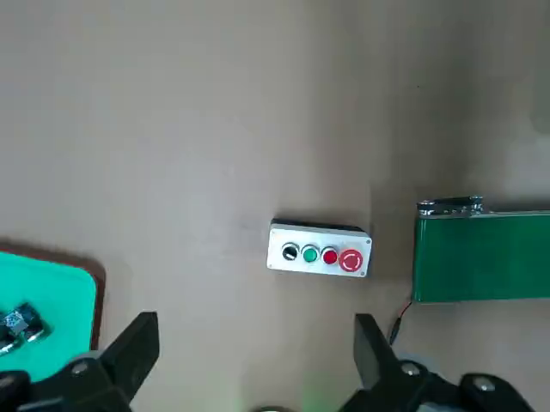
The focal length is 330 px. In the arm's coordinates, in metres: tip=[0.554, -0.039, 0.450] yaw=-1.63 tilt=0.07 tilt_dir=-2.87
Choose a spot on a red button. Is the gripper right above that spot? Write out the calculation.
Red button: at (350, 257)
Going straight down, the gripper lands at: (270, 189)
Offset right in the picture ~ 0.129 m
Offset up in the picture ~ -0.102 m
Picture right, in the arm's axes = (cos(yaw), sin(yaw)) = (cos(-1.63), sin(-1.63)) = (-0.059, -0.998)
Picture up, in the arm's axes = (-sin(yaw), cos(yaw)) = (0.998, -0.059)
Move = offset right * picture right + offset up * picture up = 0.129 * (-0.059, -0.998) + (-0.102) * (0.998, -0.059) = (-0.109, -0.123) m
Goal = tip + move = (0.554, -0.039) + (-0.109, -0.123) = (0.445, -0.162) m
Distance to move = sqrt((-0.109)**2 + (-0.123)**2) = 0.164 m
Lined up (within 0.02 m)? 0.164 >= 0.02, so no
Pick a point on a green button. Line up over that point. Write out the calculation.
Green button: at (310, 255)
Going straight down, the gripper lands at: (270, 189)
Offset right in the picture ~ 0.066 m
Offset up in the picture ~ -0.099 m
Picture right, in the arm's axes = (cos(yaw), sin(yaw)) = (cos(-1.63), sin(-1.63)) = (-0.059, -0.998)
Picture up, in the arm's axes = (-sin(yaw), cos(yaw)) = (0.998, -0.059)
Move = offset right * picture right + offset up * picture up = 0.066 * (-0.059, -0.998) + (-0.099) * (0.998, -0.059) = (-0.103, -0.060) m
Goal = tip + move = (0.554, -0.039) + (-0.103, -0.060) = (0.451, -0.099) m
Distance to move = sqrt((-0.103)**2 + (-0.060)**2) = 0.119 m
Already lined up (within 0.02 m)? 0.119 >= 0.02, so no
